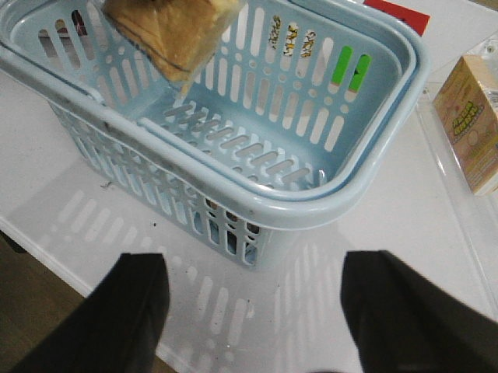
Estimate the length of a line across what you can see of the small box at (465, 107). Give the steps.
True size: about 14.9 cm
Endpoints: (465, 55), (465, 176)
Apparent size = 176 - 55 = 121 px
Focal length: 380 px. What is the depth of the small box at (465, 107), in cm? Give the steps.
Depth = focal length * true size / apparent size = 380 * 14.9 / 121 = 46.8 cm
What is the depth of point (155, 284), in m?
0.10
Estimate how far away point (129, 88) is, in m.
0.46
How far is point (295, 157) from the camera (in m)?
0.47
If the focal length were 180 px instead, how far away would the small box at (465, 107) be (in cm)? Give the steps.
Depth = focal length * true size / apparent size = 180 * 14.9 / 121 = 22.2 cm
